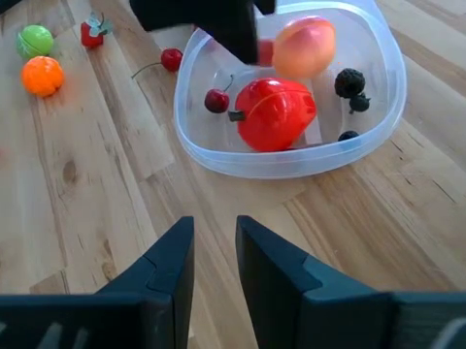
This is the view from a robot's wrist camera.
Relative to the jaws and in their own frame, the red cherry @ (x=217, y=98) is 0.019 metres right, 0.020 metres up and 0.217 metres forward.
